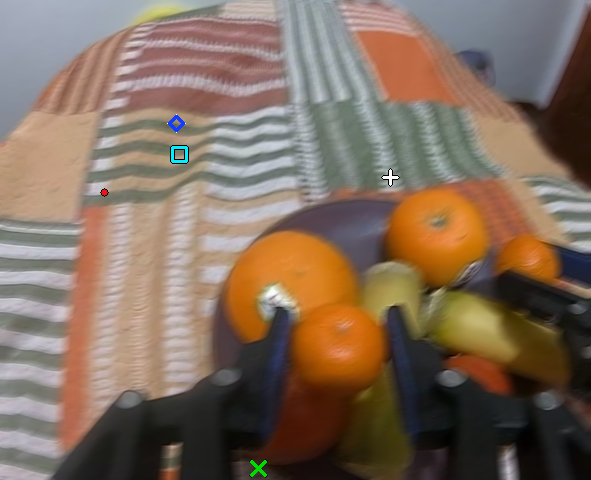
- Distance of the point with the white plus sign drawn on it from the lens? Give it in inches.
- Estimated at 10.9 inches.
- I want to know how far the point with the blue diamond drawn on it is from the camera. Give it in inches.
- 11.4 inches or so.
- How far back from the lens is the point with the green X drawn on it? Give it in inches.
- 5.2 inches.
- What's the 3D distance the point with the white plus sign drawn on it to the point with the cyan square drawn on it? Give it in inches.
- approx 7.6 inches
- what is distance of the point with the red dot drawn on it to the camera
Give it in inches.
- It's about 9.7 inches away.
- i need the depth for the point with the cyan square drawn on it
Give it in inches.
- 11.0 inches, roughly.
